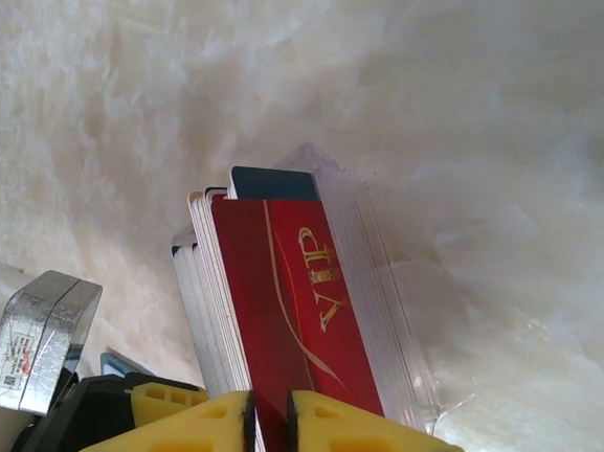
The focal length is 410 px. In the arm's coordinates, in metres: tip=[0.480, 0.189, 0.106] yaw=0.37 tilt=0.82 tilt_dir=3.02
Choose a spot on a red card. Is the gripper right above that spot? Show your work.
Red card: pixel (290, 294)
Spot straight below the gripper: (335, 378)
Gap right in the image ≈ -0.012 m
Gap up in the image ≈ 0.023 m
Image right, in the arm's axes = (cos(yaw), sin(yaw)) = (cos(0.37), sin(0.37)) = (0.932, 0.362)
Image up, in the arm's axes = (-sin(yaw), cos(yaw)) = (-0.362, 0.932)
Move = gap right × image right + gap up × image up = -0.012 × (0.932, 0.362) + 0.023 × (-0.362, 0.932) = (-0.020, 0.017) m
Target = tip + move = (0.480, 0.189) + (-0.020, 0.017) = (0.460, 0.206) m
Length of the move = √((-0.020)² + 0.017²) = 0.026 m
Lined up (within 0.02 m)? 0.026 ≥ 0.02, so no
